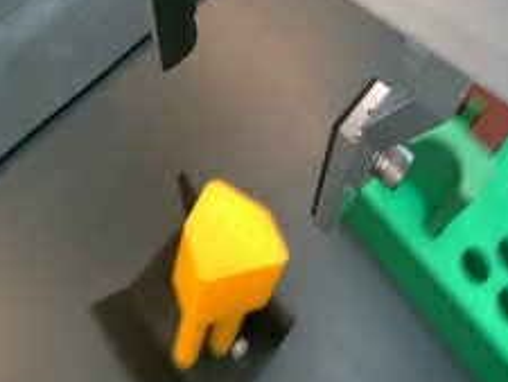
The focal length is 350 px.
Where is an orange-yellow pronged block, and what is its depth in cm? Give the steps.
Pixel: (231, 256)
Edge pixels: (177, 263), (266, 302)
Apparent span = √((266 − 177)² + (302 − 263)²) = 97 px
Actual span ≈ 6.4 cm
Depth = focal length × actual span ÷ apparent span = 350 × 6.4 ÷ 97 = 23.1 cm
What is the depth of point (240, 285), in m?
0.217
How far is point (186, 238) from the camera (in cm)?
21.5
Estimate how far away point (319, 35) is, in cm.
42.0
